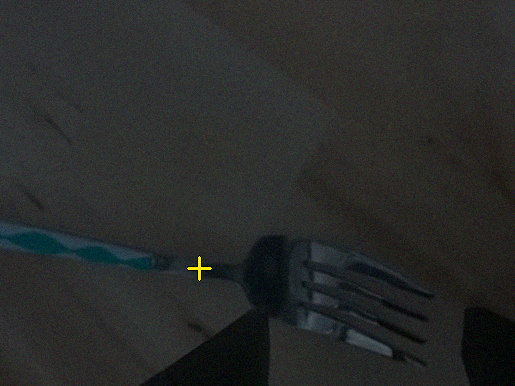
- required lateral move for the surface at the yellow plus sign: Left.
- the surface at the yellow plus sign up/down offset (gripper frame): Up 0.1 centimeters.
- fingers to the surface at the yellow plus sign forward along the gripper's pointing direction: 2.9 centimeters.
